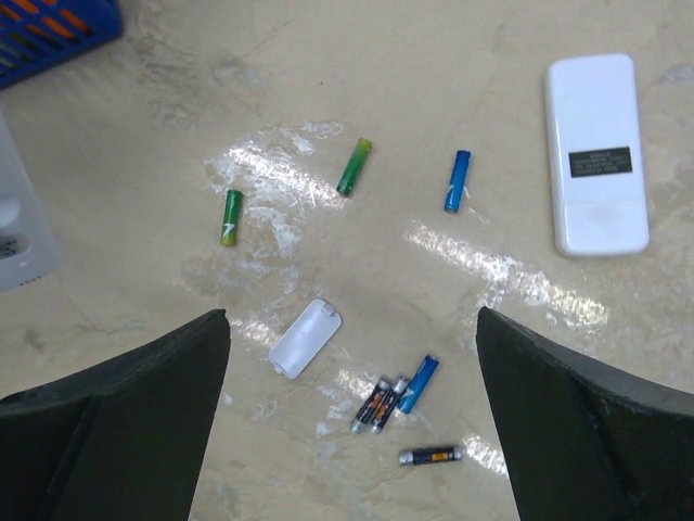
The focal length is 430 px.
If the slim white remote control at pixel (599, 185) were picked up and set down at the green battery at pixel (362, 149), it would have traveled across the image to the left.
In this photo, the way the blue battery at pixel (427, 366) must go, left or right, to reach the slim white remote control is right.
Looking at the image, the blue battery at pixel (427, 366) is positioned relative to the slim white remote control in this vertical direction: down.
